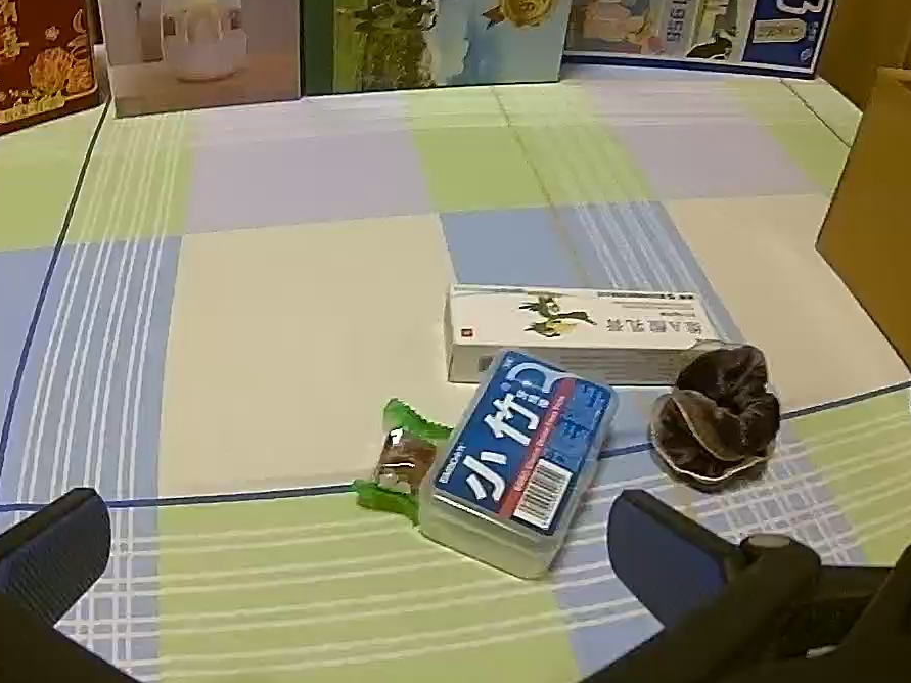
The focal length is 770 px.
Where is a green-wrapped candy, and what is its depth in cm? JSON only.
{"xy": [402, 454], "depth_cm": 29.8}
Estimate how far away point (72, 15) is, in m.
0.468
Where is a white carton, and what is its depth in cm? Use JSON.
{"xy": [585, 335], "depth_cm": 32.9}
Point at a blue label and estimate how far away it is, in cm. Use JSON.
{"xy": [521, 460], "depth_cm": 27.7}
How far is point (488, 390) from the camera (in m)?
0.300
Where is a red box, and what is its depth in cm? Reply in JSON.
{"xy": [11, 8], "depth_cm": 44.2}
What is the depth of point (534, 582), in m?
0.271
